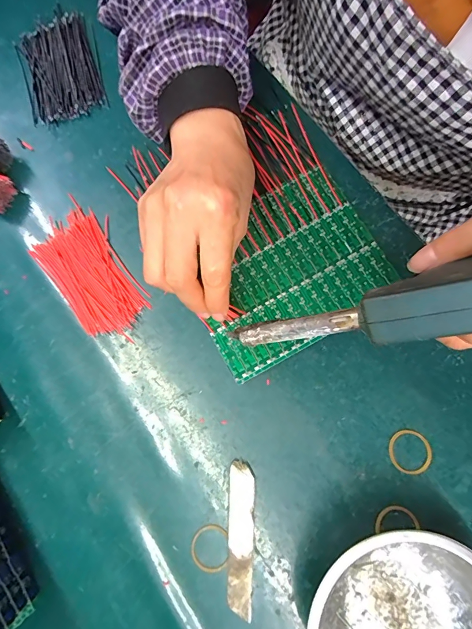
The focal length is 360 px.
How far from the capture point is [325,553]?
0.263 meters

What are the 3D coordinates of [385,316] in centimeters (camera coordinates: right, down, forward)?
(7.7, 0.1, 18.6)

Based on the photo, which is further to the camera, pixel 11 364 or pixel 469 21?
pixel 11 364

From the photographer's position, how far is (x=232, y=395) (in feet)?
0.941

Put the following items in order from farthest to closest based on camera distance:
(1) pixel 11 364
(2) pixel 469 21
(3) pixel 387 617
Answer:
(1) pixel 11 364 → (3) pixel 387 617 → (2) pixel 469 21

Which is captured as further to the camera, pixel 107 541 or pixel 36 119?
pixel 36 119

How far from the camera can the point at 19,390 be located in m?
0.295

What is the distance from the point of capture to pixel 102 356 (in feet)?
0.974

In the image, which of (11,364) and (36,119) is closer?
(11,364)

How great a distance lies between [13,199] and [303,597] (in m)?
0.397

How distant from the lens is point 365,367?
0.285 metres

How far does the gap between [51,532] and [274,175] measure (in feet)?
1.078

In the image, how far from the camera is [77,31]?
13.66 inches

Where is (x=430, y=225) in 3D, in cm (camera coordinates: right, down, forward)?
(21.6, -9.9, 40.1)

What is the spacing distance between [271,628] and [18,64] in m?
0.521

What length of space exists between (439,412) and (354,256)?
136 millimetres

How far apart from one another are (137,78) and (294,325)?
0.219 meters

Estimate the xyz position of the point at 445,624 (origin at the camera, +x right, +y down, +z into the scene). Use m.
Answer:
(0.143, 0.212, 0.247)

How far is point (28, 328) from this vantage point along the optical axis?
0.304 metres

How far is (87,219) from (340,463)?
28.9 centimetres

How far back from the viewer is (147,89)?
0.860 feet

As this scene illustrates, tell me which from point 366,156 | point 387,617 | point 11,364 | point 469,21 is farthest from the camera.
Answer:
point 366,156

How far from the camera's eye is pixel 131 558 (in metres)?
0.266
